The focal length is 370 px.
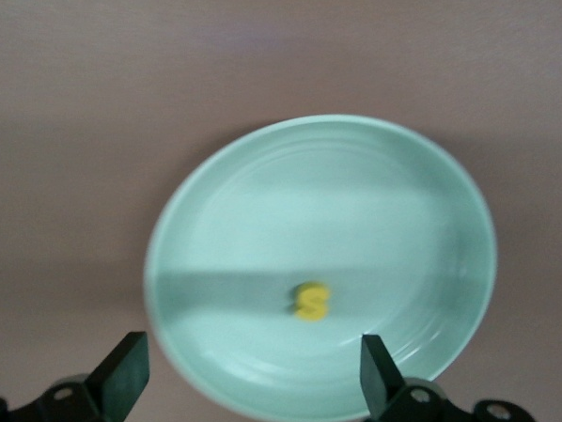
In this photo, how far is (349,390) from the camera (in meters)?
0.250

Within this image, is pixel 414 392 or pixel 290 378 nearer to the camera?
pixel 414 392

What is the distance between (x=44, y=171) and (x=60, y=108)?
0.037 meters

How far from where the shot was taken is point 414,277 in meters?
0.231

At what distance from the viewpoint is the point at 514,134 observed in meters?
0.210

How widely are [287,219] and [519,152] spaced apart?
144mm

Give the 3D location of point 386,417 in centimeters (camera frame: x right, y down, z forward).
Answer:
(2.8, 5.4, 9.4)

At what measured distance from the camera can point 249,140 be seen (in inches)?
6.98

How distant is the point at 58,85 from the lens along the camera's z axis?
0.621 ft

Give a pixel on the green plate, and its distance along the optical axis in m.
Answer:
(214,172), 0.186 m

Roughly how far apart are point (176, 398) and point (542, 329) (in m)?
0.268

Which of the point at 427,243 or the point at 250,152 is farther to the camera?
the point at 427,243

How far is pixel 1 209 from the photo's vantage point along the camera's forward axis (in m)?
0.209

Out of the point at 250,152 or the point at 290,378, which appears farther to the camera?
the point at 290,378

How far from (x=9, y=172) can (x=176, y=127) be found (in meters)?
0.098

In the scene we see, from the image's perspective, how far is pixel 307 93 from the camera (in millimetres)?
197

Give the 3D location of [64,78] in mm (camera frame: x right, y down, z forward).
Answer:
(-113, -69, 188)

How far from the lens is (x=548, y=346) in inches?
10.33
